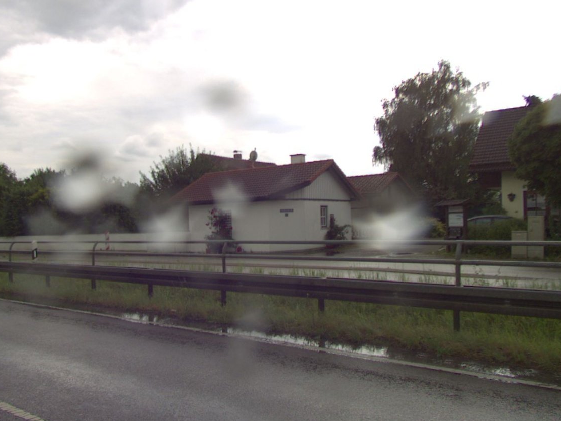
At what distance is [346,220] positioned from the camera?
30329 millimetres

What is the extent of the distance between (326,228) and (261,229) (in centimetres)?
423

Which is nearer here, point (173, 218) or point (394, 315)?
point (394, 315)

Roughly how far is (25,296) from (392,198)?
32.3 m

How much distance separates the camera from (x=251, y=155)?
47874 mm

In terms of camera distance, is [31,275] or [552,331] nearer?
[552,331]

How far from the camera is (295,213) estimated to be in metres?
25.9

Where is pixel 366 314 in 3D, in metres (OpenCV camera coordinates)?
(1.30, 1.57, 8.00)

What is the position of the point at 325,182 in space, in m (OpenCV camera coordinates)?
(2.37, -1.50, 28.05)

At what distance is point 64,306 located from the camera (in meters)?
10.6

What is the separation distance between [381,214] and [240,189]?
14.2 m

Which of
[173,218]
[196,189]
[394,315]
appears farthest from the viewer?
[173,218]

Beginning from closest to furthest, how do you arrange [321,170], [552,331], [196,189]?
1. [552,331]
2. [321,170]
3. [196,189]

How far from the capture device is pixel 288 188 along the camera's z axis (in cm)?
2532

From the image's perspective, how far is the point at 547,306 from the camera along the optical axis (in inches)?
241

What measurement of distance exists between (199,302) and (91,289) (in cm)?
328

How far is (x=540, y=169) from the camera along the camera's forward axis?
20.7 m

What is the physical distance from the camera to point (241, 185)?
1102 inches

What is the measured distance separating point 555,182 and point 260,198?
12.0 metres

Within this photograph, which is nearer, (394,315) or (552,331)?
(552,331)

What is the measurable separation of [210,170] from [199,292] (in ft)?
78.2

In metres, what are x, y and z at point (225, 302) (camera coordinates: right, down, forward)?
(-1.08, 1.72, 9.61)

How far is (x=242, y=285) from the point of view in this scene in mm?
8471
